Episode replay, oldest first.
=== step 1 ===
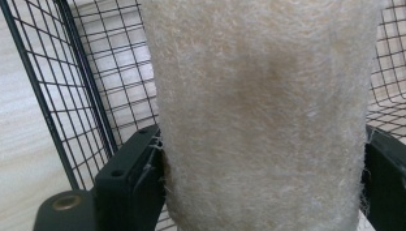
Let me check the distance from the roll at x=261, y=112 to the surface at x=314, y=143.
approx. 0.6 in
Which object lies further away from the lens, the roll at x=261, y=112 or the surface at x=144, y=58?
the surface at x=144, y=58
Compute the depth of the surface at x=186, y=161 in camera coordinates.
approx. 2.9 in
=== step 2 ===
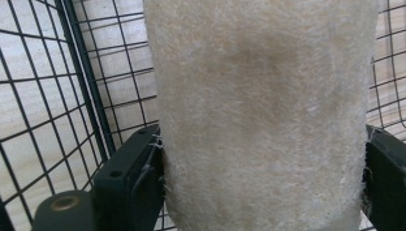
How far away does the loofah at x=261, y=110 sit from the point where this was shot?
approx. 2.4 in
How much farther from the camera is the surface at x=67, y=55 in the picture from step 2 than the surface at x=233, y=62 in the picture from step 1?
3.1 in
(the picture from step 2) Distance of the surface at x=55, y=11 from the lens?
approx. 5.4 in
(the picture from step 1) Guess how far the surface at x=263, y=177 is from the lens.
approx. 2.6 in
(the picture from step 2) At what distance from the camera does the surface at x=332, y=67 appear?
approx. 2.3 in
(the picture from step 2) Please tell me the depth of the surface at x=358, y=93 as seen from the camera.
approx. 2.6 in
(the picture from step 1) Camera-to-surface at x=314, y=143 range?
approx. 2.5 in
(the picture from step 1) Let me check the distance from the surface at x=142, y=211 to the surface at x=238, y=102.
approx. 1.5 in
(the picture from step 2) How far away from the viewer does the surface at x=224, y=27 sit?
approx. 2.3 in
